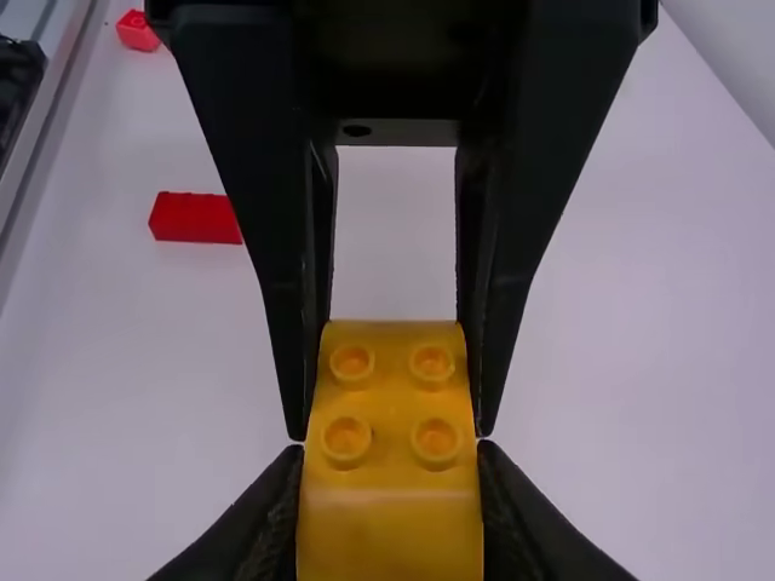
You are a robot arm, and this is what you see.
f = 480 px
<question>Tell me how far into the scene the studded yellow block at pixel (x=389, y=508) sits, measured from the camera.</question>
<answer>8.0 centimetres.</answer>
